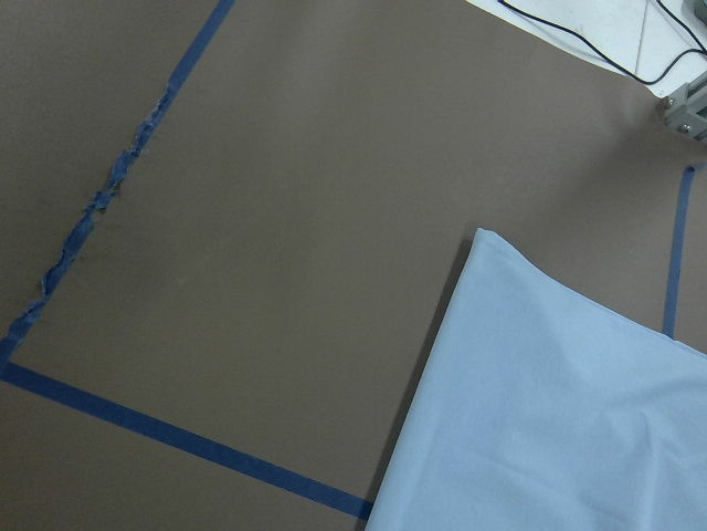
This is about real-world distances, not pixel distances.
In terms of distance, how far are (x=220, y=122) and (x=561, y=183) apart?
261 mm

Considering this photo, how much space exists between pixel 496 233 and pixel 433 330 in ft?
0.296

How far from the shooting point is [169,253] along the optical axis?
1.024ft

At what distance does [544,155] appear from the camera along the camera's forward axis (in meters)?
0.407

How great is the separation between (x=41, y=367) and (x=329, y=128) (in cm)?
23.4

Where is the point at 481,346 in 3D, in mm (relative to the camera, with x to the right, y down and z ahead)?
(84, 52, 341)

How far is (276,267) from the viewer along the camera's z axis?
1.069 ft

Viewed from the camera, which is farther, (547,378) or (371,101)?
(371,101)

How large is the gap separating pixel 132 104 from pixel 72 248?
0.104 meters

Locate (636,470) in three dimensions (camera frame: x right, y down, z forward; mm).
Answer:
(187, 134, 339)

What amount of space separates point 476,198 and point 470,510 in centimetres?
21.0

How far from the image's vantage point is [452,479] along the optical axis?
0.308 meters

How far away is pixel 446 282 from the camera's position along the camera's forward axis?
1.155 ft

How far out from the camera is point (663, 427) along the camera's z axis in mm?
355

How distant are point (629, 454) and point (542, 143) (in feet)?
0.776

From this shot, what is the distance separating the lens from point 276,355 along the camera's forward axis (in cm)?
30.9

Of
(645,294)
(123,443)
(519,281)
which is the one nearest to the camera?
(123,443)

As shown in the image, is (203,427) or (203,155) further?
(203,155)

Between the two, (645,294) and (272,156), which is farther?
(645,294)

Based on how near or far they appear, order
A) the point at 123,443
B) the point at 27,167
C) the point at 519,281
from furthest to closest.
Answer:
1. the point at 519,281
2. the point at 27,167
3. the point at 123,443

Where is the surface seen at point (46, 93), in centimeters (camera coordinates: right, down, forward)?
(-19.5, -11.1, 32.5)

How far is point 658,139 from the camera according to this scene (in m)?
0.443

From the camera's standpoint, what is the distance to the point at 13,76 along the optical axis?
12.71 inches
